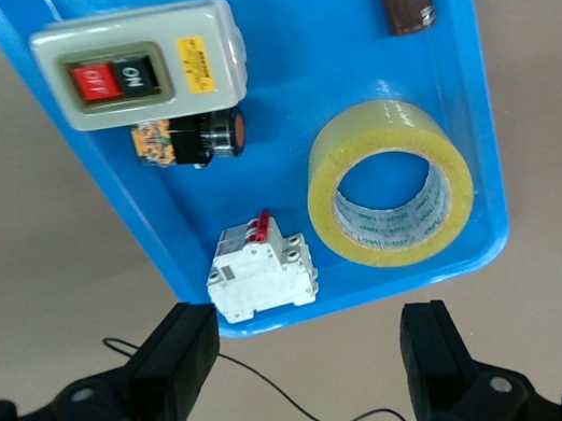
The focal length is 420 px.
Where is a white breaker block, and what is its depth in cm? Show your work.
Pixel: (260, 275)
Endpoints: (246, 224), (269, 308)
Size in the image = sqrt((269 - 246)^2 + (308 - 224)^2) = 87 px
Real size: about 6.9 cm
Distance from the camera = focal length * real size / size in the image = 420 * 6.9 / 87 = 33.3 cm
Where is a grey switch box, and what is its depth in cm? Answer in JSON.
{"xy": [138, 64], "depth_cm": 21.9}
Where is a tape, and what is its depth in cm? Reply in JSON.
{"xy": [391, 185], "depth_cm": 33.0}
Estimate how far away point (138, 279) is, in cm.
35.6
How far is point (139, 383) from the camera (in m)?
0.103
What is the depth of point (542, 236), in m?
0.364
